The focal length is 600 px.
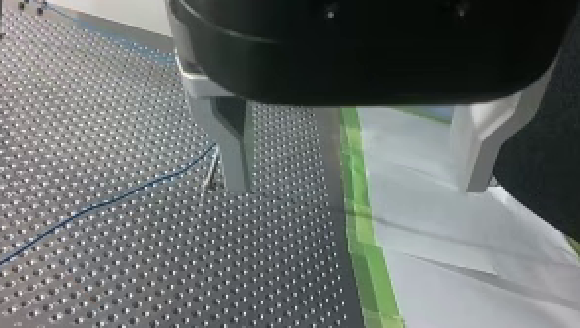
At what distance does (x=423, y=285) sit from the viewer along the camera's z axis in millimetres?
778

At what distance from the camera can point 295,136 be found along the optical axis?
967 mm

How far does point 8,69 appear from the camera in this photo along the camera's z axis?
2.813 ft

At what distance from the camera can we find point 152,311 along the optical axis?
2.001 ft

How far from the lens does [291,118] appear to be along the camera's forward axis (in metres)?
1.008

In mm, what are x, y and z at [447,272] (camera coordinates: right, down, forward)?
(217, 149, 818)

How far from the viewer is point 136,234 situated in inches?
27.00

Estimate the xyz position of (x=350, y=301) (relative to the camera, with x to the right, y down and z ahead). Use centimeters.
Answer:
(7.2, 16.3, 70.9)

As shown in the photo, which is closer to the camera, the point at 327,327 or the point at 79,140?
the point at 327,327

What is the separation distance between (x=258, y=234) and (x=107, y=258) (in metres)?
0.189

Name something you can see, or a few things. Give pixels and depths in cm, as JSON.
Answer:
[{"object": "small clip post", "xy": [209, 177], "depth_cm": 79.1}]

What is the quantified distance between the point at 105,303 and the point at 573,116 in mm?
791

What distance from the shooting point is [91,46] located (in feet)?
3.227

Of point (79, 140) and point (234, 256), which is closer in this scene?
point (234, 256)

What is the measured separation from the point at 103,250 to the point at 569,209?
769 millimetres

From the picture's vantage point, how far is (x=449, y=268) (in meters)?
0.825

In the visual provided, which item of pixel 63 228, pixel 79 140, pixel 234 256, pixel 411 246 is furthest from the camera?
pixel 411 246
